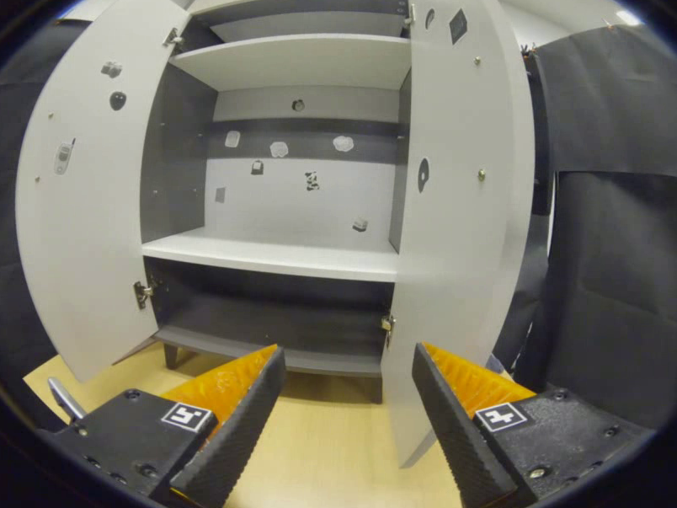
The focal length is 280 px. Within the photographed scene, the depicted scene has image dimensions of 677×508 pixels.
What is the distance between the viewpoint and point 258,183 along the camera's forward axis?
61.8 cm

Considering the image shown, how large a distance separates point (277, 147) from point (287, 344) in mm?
516

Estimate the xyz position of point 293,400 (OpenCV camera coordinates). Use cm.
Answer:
(-10.0, 36.6, 50.3)

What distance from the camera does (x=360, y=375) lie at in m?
0.470

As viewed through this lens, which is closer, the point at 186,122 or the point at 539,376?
the point at 186,122

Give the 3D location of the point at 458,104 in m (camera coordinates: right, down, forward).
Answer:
(0.096, -0.135, 0.168)

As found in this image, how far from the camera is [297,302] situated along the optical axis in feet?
2.299

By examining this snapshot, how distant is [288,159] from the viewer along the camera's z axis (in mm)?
599

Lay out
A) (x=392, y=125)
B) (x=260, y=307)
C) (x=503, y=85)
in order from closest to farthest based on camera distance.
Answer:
(x=503, y=85) → (x=392, y=125) → (x=260, y=307)

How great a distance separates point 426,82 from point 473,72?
0.493 ft

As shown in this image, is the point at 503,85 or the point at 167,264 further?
the point at 167,264

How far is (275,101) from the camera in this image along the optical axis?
1.830ft

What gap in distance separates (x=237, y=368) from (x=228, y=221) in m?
0.602

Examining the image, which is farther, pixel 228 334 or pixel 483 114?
pixel 228 334

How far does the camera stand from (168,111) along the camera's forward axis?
39.8 centimetres

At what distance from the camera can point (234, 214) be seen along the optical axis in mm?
642

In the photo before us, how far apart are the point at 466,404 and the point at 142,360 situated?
2.368ft

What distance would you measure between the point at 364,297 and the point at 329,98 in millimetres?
585

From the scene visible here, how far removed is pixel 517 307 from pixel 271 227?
995 millimetres

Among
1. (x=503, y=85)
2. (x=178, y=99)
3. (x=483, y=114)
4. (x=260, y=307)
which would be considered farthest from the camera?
(x=260, y=307)

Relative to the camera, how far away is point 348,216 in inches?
24.65

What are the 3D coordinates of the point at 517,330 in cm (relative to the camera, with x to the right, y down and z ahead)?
(76.1, 38.3, 92.0)

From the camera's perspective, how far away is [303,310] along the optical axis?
0.668 m
